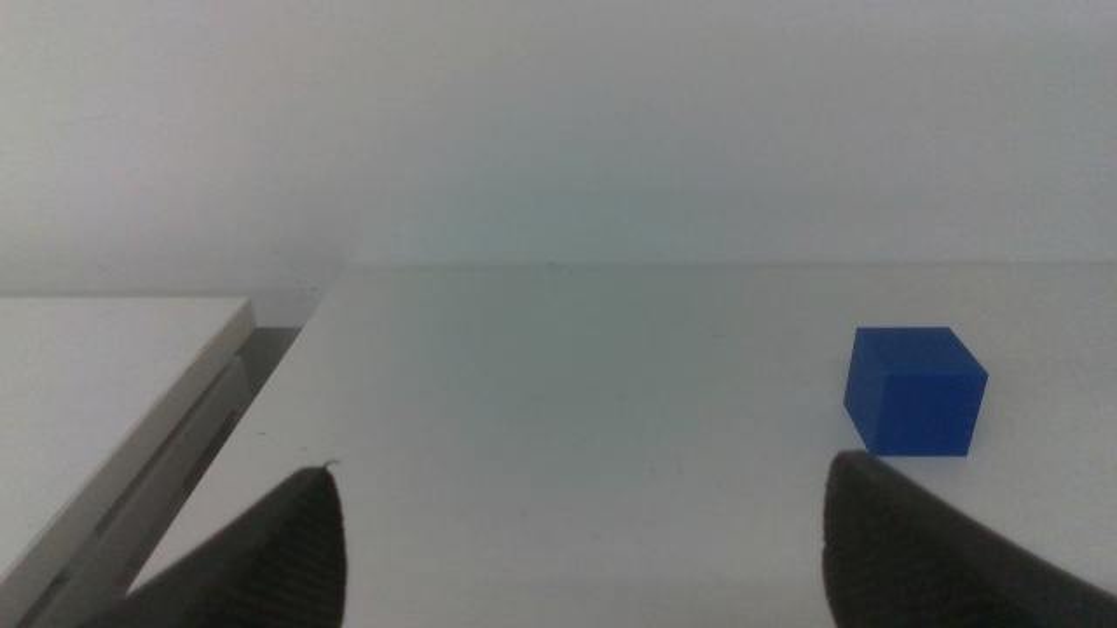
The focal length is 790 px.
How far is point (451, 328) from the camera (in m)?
0.553
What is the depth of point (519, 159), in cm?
60.7
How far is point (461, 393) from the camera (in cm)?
48.1
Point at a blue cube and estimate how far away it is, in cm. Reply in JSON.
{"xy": [917, 374], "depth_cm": 39.0}
